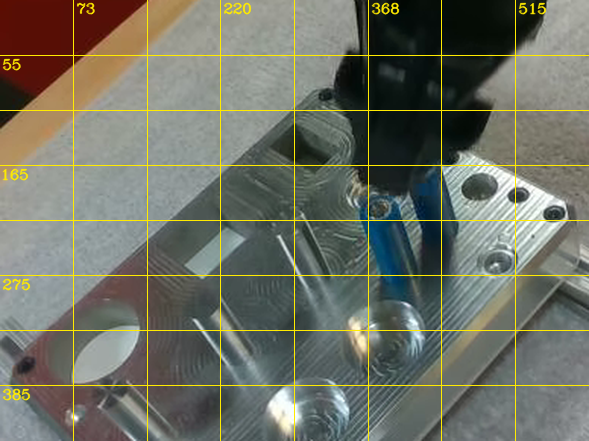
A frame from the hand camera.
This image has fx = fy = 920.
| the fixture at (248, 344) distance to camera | 43 centimetres. |
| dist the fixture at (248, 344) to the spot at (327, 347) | 4 centimetres. |
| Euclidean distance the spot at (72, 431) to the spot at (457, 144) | 22 centimetres. |
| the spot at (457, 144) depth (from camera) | 33 centimetres. |
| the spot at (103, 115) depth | 65 centimetres. |
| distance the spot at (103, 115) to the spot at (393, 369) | 34 centimetres. |
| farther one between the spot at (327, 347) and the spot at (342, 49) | The spot at (342, 49). |
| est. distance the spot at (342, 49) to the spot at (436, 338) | 28 centimetres. |
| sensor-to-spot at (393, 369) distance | 40 centimetres. |
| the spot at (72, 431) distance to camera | 43 centimetres. |
